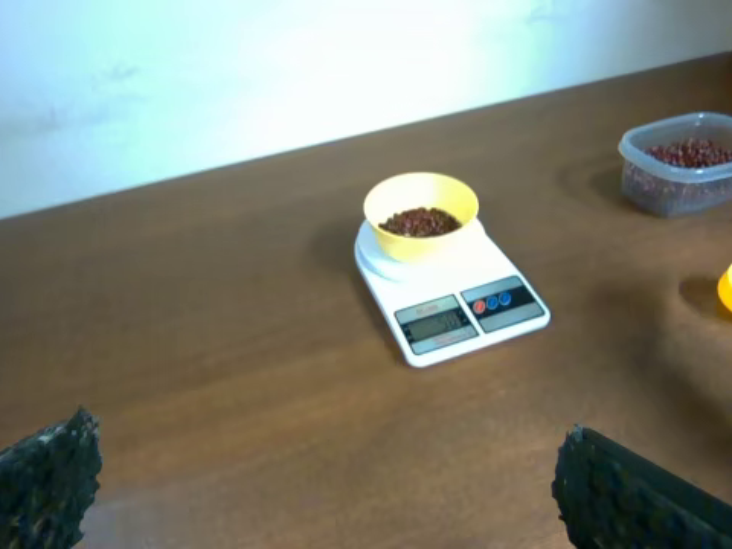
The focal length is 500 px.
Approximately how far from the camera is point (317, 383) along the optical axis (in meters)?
0.468

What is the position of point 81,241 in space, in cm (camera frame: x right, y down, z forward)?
(-39.2, -4.5, 65.6)

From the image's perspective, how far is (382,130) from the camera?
0.849 m

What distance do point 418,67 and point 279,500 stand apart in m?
0.678

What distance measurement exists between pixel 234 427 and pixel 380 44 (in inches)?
23.69

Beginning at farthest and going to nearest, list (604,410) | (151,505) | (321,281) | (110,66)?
(110,66) → (321,281) → (604,410) → (151,505)

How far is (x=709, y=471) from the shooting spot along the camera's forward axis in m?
0.396

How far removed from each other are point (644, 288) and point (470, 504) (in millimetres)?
314

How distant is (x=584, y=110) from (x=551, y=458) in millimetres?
658

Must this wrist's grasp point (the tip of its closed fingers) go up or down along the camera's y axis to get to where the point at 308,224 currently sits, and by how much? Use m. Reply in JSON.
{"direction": "up", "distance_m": 0.100}

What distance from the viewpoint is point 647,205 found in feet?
2.069

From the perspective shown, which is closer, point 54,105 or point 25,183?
point 54,105

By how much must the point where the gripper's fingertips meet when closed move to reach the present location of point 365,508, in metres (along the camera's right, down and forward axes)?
(0.006, 0.147, 0.287)

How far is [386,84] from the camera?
801 mm

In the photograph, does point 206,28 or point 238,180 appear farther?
point 238,180

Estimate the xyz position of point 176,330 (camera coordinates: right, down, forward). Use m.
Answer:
(-0.207, 0.060, 0.526)

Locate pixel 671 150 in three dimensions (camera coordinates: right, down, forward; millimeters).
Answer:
(392, -160, 657)

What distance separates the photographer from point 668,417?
0.430 m

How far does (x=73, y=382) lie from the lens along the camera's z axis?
0.481 m

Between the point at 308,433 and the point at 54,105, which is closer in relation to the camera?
the point at 308,433

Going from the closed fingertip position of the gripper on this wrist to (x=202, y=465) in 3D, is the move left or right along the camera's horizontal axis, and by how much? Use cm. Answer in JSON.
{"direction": "left", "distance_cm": 13.3}

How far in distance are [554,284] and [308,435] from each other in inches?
12.26

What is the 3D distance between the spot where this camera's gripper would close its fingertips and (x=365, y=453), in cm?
34.0

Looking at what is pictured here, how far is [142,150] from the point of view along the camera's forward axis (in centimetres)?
72.6

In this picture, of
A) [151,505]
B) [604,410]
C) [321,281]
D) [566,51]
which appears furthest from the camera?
[566,51]

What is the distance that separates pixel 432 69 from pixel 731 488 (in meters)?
0.676

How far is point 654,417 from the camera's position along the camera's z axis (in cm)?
43.2
